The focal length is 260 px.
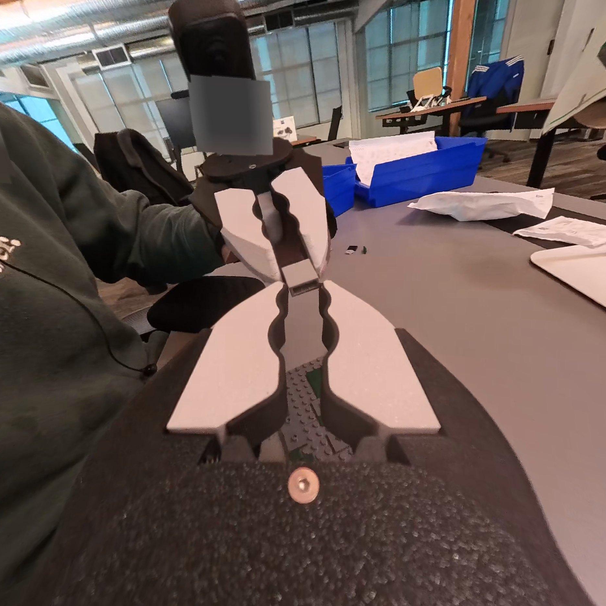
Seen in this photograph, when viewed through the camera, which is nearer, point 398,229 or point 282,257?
point 282,257

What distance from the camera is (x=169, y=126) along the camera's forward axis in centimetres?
430.4

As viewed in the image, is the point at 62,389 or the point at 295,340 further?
the point at 295,340

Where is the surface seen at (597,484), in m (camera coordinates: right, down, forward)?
(0.180, 0.111, 0.161)

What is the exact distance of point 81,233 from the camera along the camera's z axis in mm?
340

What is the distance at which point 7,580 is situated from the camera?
0.156 metres

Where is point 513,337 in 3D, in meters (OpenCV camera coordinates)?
(0.210, 0.034, 0.261)

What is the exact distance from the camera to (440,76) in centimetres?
269.0

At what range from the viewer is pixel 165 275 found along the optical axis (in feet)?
1.320

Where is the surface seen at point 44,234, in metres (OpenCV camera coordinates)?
(-0.240, -0.064, 0.243)

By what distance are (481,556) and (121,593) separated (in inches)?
2.15

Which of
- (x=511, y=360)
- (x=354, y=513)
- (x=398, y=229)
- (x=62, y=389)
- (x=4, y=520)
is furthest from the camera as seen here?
(x=398, y=229)

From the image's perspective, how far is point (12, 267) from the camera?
0.198 metres

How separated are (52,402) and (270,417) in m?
0.217

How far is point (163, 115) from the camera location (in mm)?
4233

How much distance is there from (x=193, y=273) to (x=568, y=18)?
576.1 cm

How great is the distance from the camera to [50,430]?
186 millimetres

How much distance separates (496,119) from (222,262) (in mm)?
4299

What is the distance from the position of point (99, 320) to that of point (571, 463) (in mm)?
391

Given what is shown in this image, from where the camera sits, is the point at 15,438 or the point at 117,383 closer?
the point at 15,438

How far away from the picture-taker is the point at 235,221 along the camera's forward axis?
0.164 meters

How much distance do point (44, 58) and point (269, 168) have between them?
6.663m

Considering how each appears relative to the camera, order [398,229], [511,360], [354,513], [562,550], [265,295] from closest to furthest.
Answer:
1. [354,513]
2. [265,295]
3. [562,550]
4. [511,360]
5. [398,229]
